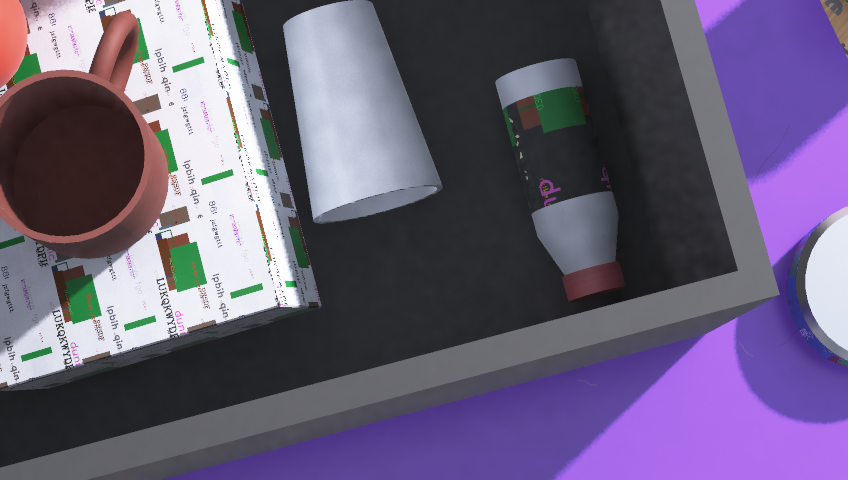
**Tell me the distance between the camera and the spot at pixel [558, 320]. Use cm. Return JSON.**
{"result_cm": 83.8}

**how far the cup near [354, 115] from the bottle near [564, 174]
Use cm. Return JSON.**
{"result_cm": 11.0}

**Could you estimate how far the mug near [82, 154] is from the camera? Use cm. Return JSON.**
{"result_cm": 96.7}

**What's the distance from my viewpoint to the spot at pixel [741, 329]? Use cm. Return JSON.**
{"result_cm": 105.8}

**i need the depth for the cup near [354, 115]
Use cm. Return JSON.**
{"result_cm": 100.4}

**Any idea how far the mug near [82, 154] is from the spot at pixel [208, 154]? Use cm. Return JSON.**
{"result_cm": 6.0}

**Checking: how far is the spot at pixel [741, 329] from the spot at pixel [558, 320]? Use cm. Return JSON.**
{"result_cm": 24.6}

